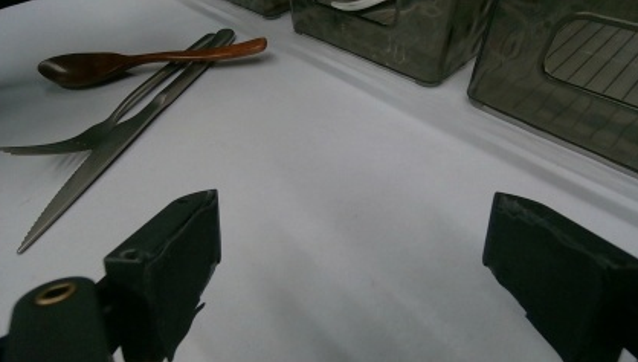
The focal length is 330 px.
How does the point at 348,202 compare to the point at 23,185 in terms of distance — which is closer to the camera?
the point at 348,202

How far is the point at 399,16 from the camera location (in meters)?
0.206

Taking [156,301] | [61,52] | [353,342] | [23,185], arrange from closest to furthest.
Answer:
[156,301]
[353,342]
[23,185]
[61,52]

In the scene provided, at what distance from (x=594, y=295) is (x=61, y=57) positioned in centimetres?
34.5

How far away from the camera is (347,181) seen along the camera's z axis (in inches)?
6.89

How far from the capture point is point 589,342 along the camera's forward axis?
6.4 cm

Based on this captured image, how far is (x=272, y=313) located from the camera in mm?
133

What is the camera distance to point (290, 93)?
0.232m

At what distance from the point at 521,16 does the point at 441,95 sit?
0.206 ft

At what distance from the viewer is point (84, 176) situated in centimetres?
19.2

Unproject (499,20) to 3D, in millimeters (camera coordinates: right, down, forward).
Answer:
(92, -82, 168)

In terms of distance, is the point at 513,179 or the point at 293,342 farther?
the point at 513,179

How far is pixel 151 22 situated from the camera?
34.2 cm

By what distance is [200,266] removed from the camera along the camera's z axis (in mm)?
78

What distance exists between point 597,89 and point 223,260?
23.8cm

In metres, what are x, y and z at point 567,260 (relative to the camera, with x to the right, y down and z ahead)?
(0.051, 0.016, 0.068)

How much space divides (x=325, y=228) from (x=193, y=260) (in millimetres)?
89

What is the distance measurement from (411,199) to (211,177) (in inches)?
4.28

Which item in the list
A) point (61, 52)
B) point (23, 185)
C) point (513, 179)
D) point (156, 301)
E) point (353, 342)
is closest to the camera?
point (156, 301)

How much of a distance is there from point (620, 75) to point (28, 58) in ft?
1.558

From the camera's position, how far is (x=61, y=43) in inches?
12.83

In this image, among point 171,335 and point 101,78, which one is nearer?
point 171,335

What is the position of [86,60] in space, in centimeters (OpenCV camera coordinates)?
(-18.3, -9.5, 25.9)
